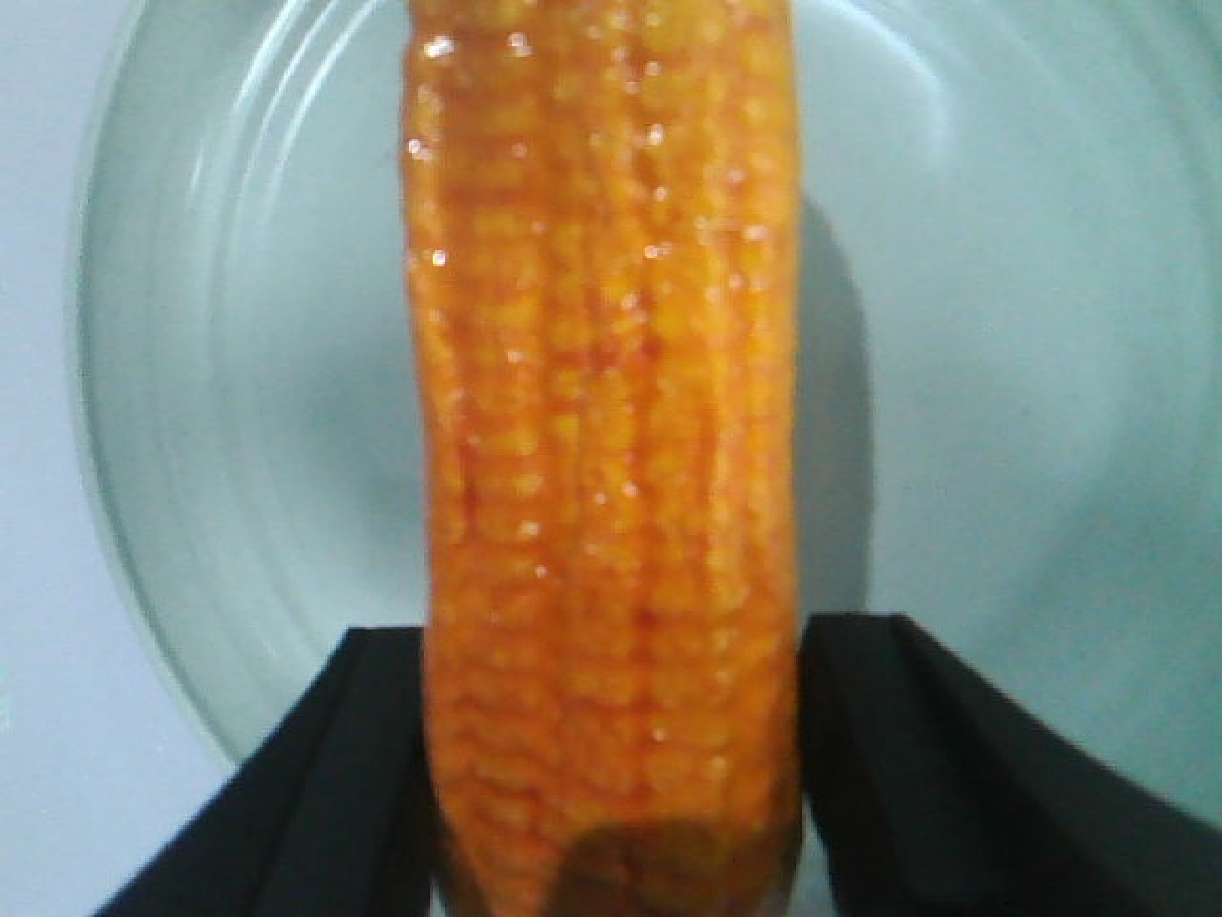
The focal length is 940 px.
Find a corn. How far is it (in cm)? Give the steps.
Location: (600, 148)
Endpoints: (428, 458), (789, 458)
Size in pixels = 789 - 428 = 361 px
Real size: about 3.7 cm
Distance = focal length * real size / size in pixels = 940 * 3.7 / 361 = 9.6 cm
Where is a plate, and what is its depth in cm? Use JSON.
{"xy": [1012, 392], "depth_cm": 13.9}
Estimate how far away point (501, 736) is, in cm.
9.4
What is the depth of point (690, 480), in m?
0.091
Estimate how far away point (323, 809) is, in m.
0.081
